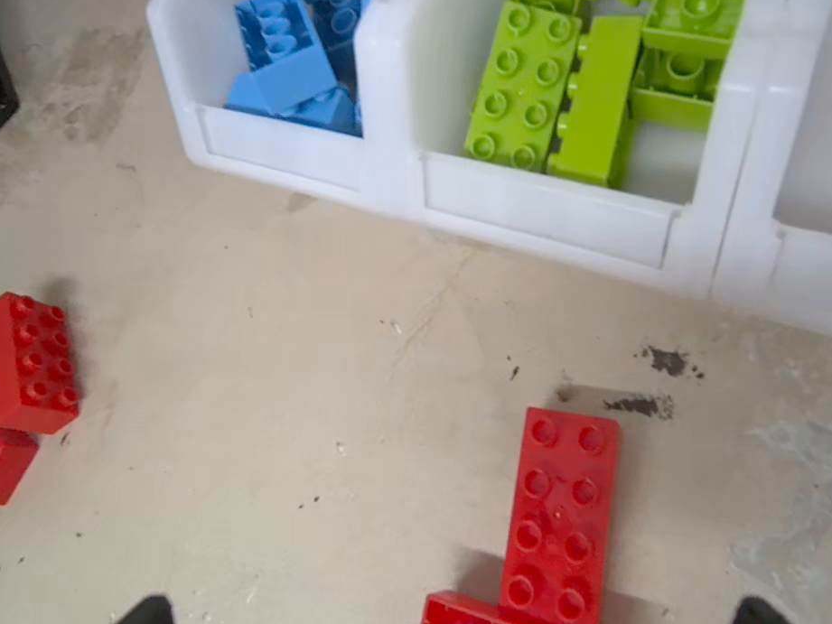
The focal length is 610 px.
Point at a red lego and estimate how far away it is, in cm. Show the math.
Position in the image: (32, 377)
Endpoints: (22, 296), (39, 433)
Size in the image = sqrt((39 - 22)^2 + (433 - 296)^2) = 138 px
Actual size ≈ 6.6 cm
Depth = focal length * actual size / size in the image = 610 * 6.6 / 138 = 29.2 cm
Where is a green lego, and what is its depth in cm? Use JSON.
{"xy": [700, 0], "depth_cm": 22.0}
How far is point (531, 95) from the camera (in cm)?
23.4
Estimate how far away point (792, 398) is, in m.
0.205
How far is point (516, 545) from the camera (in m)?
0.200
